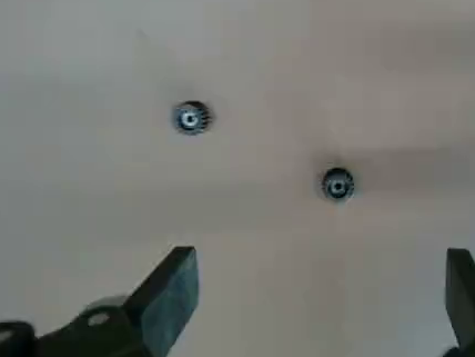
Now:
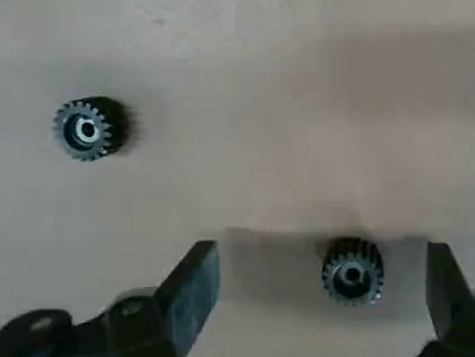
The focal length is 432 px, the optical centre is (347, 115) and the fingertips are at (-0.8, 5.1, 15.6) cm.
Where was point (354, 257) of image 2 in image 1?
[339, 177]
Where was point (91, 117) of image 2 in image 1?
[194, 111]
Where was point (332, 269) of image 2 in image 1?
[327, 183]
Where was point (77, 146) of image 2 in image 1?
[185, 128]
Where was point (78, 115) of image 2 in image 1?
[185, 111]
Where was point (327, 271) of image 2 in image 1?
[325, 185]
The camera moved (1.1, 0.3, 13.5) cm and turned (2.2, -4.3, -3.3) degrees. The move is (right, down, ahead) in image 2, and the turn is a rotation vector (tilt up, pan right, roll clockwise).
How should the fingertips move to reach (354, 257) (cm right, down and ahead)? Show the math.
Same point in image 1: (339, 177)
Lens distortion: small
With the camera's turn undone = (339, 177) rotated by (-2.2, 4.3, 3.3) degrees = (367, 194)
Shift in y = 194 − 257 = -63 px
Pixels from centre = 194 − 115 = 79 px
Depth = (focal length × move down − pixels from centre × move ahead) / shift = (432 × 0.3 − 79 × 13.5) / (-63) = (129.6 − 1066.5) / (-63) = -936.9 / (-63) = 14.9 cm
Right of the camera = (x − centre x) × depth / focal length = (354 − 347) × 14.9 / 432 = 0.2 cm
Down from the camera = (y − centre y) × depth / focal length = (257 − 115) × 14.9 / 432 = 4.9 cm
Offset = (right, down, depth) − fingertips = (0.2, 4.9, 14.9) − (-0.8, 5.1, 15.6) = (1.0, -0.2, -0.7) cm
Would the fingertips close on that exact spot? yes
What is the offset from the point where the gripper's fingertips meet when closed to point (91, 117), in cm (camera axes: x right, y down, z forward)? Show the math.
Same point in image 1: (194, 111)
Lens distortion: small
With the camera's turn undone = (194, 111) rotated by (-2.2, 4.3, 3.3) degrees = (230, 120)
Shift in x = 230 − 91 = 139 px
Pixels from centre = 230 − 347 = -117 px
Depth = (focal length × move right − pixels from centre × move ahead) / shift = (432 × 1.1 − (-117) × 13.5) / 139 = (475.2 − (-1579.5)) / 139 = 2054.7 / 139 = 14.8 cm
Right of the camera = (x − centre x) × depth / focal length = (91 − 347) × 14.8 / 432 = -8.8 cm
Down from the camera = (y − centre y) × depth / focal length = (117 − 115) × 14.8 / 432 = 0.1 cm
Offset = (right, down, depth) − fingertips = (-8.8, 0.1, 14.8) − (-0.8, 5.1, 15.6) = (-8.0, -5.0, -0.8) cm
Would the fingertips close on that exact spot? no
